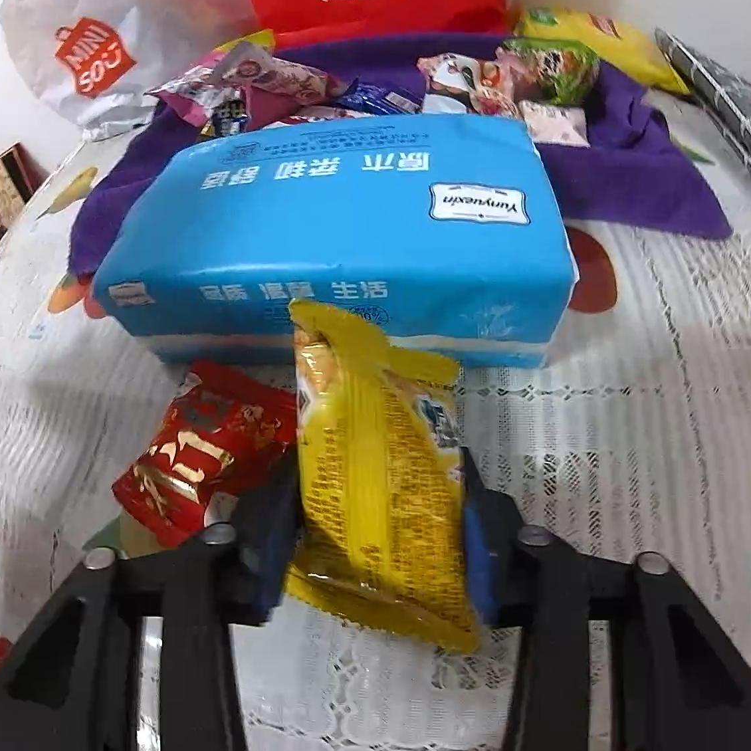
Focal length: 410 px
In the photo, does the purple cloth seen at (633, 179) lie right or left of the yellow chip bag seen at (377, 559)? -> right
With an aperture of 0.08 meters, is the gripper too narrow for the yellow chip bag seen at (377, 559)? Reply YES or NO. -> NO
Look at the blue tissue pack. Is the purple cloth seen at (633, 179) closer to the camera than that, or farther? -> farther
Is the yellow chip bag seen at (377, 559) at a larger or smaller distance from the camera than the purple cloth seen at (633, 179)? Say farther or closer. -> closer
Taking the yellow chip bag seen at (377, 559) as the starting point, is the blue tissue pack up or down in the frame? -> up
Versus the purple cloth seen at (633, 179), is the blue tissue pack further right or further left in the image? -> left
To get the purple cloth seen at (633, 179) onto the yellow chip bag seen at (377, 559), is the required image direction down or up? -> down
